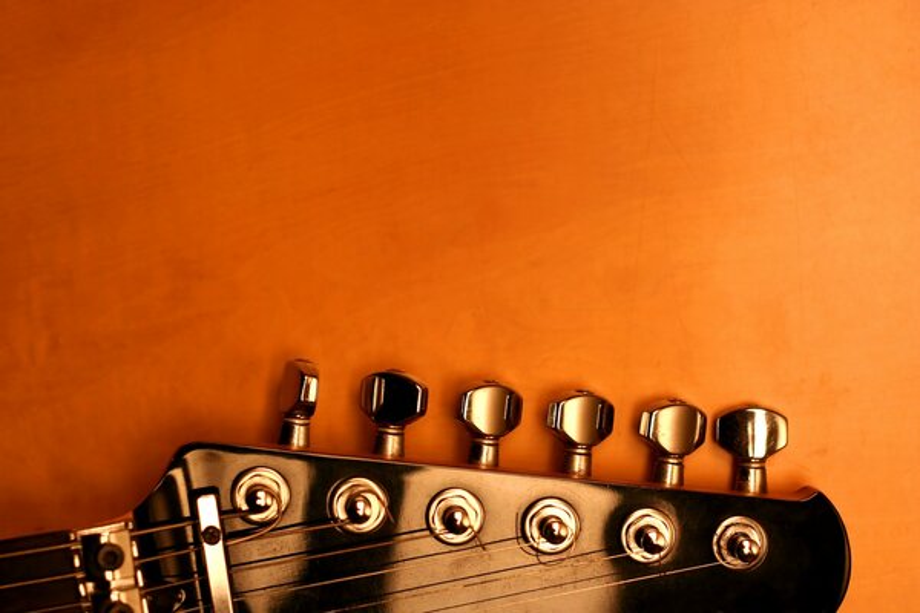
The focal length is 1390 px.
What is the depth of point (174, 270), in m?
0.394
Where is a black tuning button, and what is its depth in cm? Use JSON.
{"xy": [393, 408], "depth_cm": 36.8}
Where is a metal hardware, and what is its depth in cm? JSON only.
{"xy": [301, 406], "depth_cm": 36.6}
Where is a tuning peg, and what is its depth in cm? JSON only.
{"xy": [752, 443], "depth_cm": 38.6}
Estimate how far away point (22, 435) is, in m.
0.389
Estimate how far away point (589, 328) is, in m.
0.397
